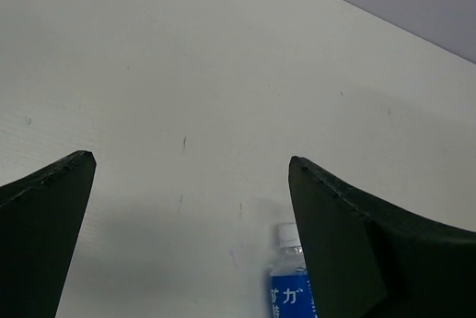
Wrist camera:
<question>The gripper needs to line up with the bottle; what side-to-side move does that take, in cm?</question>
<answer>8.2 cm to the right</answer>
<question>How far is the bottle from me, looking through this camera, in cm?</question>
<answer>~30.7 cm</answer>
